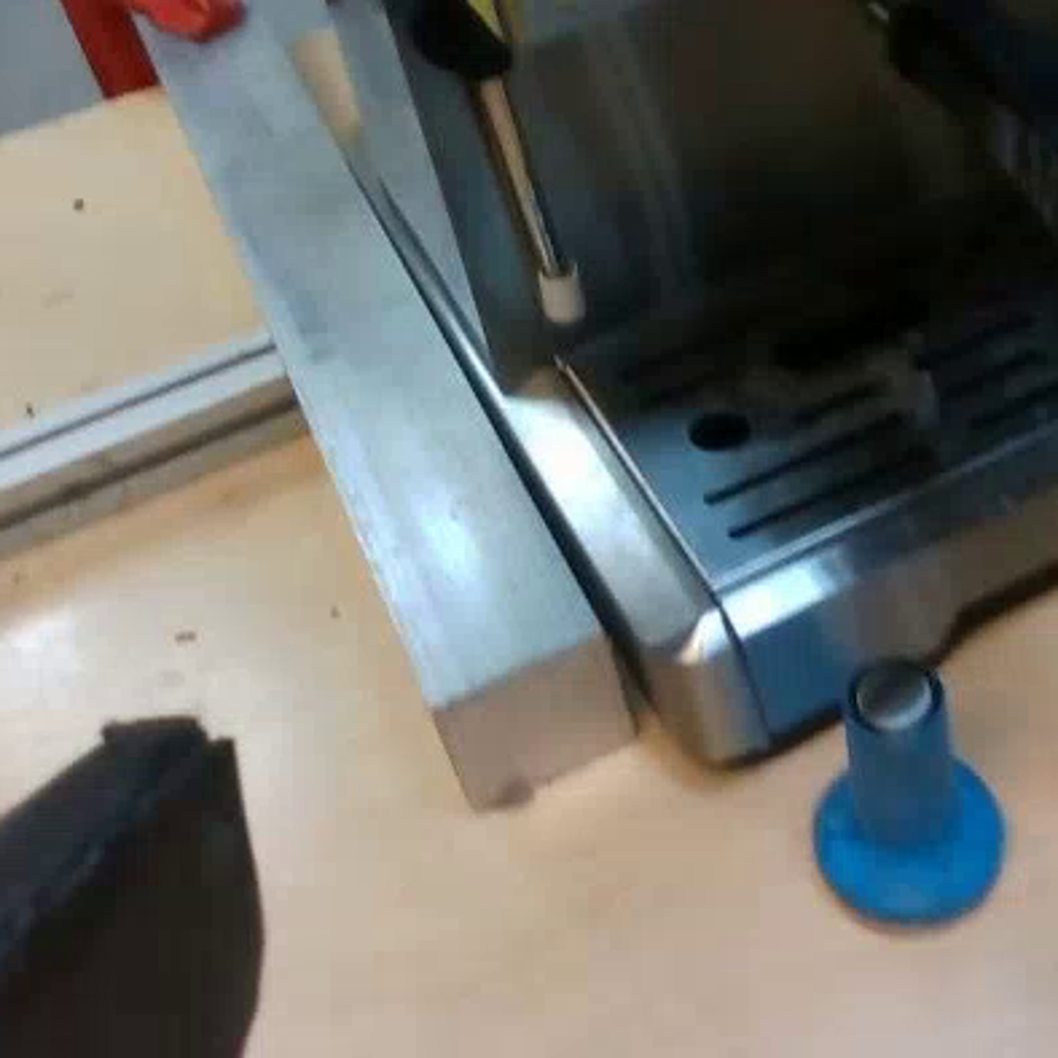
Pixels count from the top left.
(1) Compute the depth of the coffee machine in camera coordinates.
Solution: Looks like 49.0 cm.
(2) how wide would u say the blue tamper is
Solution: 4.4 cm or so.
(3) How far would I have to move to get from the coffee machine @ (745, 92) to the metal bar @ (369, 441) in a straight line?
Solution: roughly 15.8 cm
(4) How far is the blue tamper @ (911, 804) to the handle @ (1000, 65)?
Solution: ~17.8 cm
